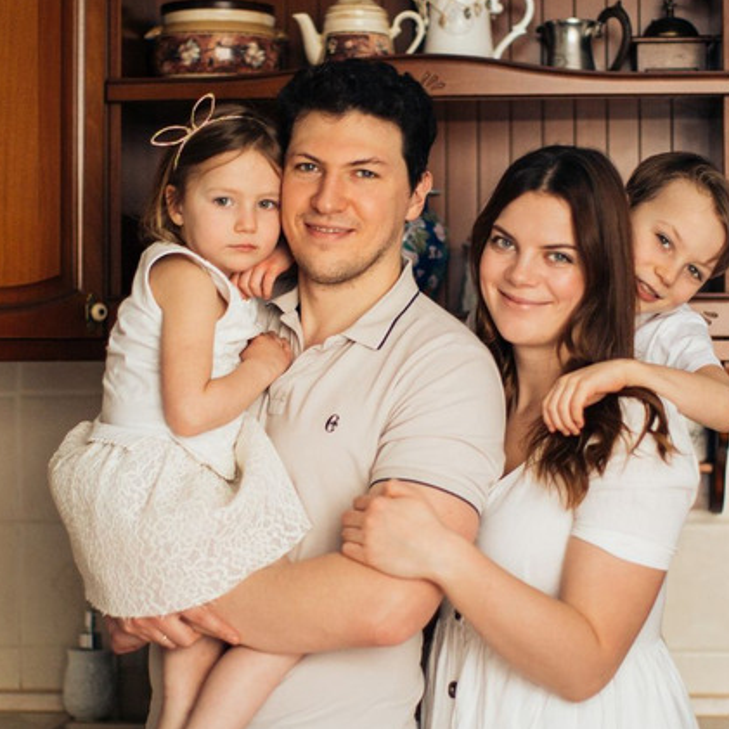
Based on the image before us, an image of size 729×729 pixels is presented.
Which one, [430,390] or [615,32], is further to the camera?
[615,32]

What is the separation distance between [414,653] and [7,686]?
3.61 feet

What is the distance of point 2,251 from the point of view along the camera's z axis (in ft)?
6.20

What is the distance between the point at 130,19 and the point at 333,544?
1069 mm

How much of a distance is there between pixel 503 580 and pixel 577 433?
0.77 ft

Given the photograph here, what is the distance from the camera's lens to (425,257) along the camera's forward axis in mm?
1976

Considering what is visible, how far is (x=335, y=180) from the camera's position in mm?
1557

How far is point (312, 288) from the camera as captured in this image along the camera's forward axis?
5.30 feet

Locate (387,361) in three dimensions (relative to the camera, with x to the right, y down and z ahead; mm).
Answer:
(29, -4, 1499)

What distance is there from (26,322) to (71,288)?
91 millimetres

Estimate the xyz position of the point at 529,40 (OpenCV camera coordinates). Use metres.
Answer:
(0.30, -0.59, 2.18)

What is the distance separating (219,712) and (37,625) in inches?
39.4

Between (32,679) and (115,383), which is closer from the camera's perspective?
(115,383)

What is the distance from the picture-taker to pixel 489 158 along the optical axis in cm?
217

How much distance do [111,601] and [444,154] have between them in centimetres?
110

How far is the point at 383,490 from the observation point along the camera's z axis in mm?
1354

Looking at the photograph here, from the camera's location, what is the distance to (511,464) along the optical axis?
1.56 meters

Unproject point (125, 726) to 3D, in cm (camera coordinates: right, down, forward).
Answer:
(-44, 66, 211)

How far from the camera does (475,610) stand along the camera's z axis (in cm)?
132

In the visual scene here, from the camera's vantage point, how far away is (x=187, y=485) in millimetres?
1431

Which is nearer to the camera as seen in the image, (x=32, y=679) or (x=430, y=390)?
(x=430, y=390)
